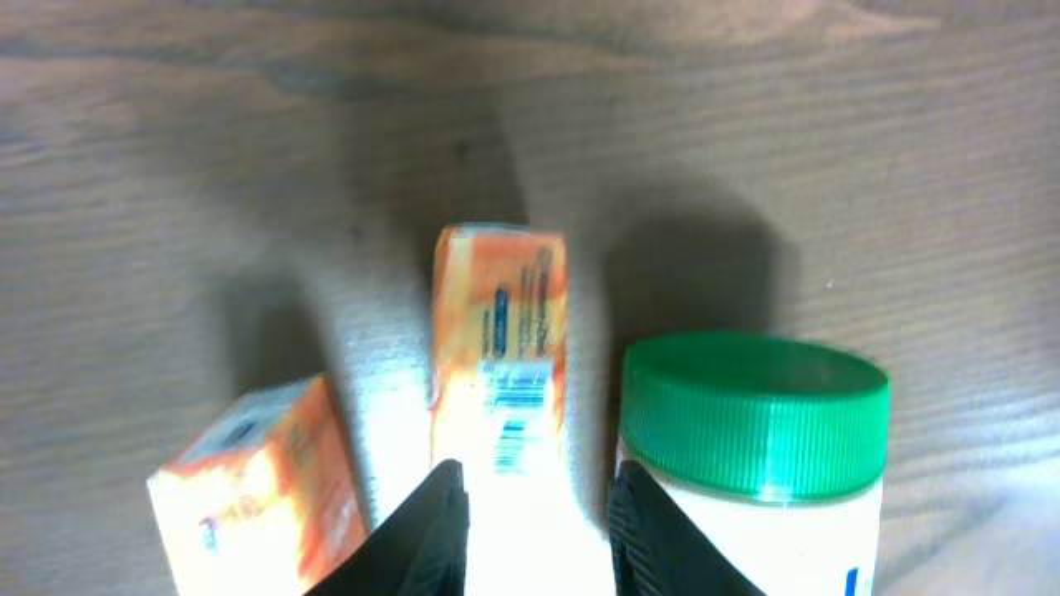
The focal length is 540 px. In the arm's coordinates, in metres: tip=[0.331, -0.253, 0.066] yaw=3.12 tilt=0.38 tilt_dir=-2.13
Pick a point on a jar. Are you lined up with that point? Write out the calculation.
Jar: pixel (756, 416)
Going straight down, the gripper lands at: (509, 441)
Offset right in the picture ≈ 0.052 m
Offset up in the picture ≈ 0.006 m
Picture right, in the arm's axes = (cos(yaw), sin(yaw)) = (cos(3.12), sin(3.12)) = (-1.000, 0.022)
Picture up, in the arm's axes = (-sin(yaw), cos(yaw)) = (-0.022, -1.000)
Move = offset right · picture right + offset up · picture up = 0.052 · (-1.000, 0.022) + 0.006 · (-0.022, -1.000) = (-0.052, -0.005) m
Target = tip + move = (0.331, -0.253) + (-0.052, -0.005) = (0.279, -0.258) m
Distance to move = √((-0.052)² + (-0.005)²) = 0.052 m
Lined up (within 0.02 m)? 0.052 ≥ 0.02, so no
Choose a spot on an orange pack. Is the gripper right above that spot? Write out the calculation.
Orange pack: pixel (499, 308)
Going straight down, the gripper lands at: (509, 441)
Offset right in the picture ≈ -0.003 m
Offset up in the picture ≈ 0.029 m
Picture right, in the arm's axes = (cos(yaw), sin(yaw)) = (cos(3.12), sin(3.12)) = (-1.000, 0.022)
Picture up, in the arm's axes = (-sin(yaw), cos(yaw)) = (-0.022, -1.000)
Move = offset right · picture right + offset up · picture up = -0.003 · (-1.000, 0.022) + 0.029 · (-0.022, -1.000) = (0.002, -0.029) m
Target = tip + move = (0.331, -0.253) + (0.002, -0.029) = (0.333, -0.282) m
Distance to move = √(0.002² + (-0.029)²) = 0.029 m
Lined up (within 0.02 m)? 0.029 ≥ 0.02, so no
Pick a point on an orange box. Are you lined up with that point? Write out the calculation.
Orange box: pixel (259, 519)
Going straight down, the gripper lands at: (509, 441)
Offset right in the picture ≈ -0.052 m
Offset up in the picture ≈ -0.013 m
Picture right, in the arm's axes = (cos(yaw), sin(yaw)) = (cos(3.12), sin(3.12)) = (-1.000, 0.022)
Picture up, in the arm's axes = (-sin(yaw), cos(yaw)) = (-0.022, -1.000)
Move = offset right · picture right + offset up · picture up = -0.052 · (-1.000, 0.022) + (-0.013) · (-0.022, -1.000) = (0.052, 0.012) m
Target = tip + move = (0.331, -0.253) + (0.052, 0.012) = (0.383, -0.241) m
Distance to move = √(0.052² + 0.012²) = 0.053 m
Lined up (within 0.02 m)? 0.053 ≥ 0.02, so no
